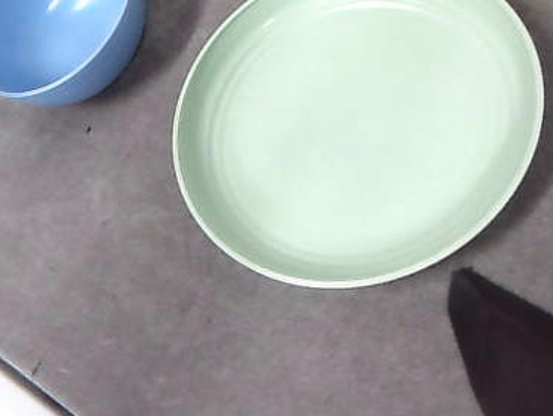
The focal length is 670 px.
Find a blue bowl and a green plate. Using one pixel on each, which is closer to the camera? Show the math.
Blue bowl: at (59, 20), depth ≈ 51.6 cm
Green plate: at (357, 123), depth ≈ 38.0 cm
Compare the depths: 38.0 < 51.6
Closer: green plate
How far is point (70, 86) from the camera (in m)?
0.423
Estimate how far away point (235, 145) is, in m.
0.404
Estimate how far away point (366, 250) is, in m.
0.343
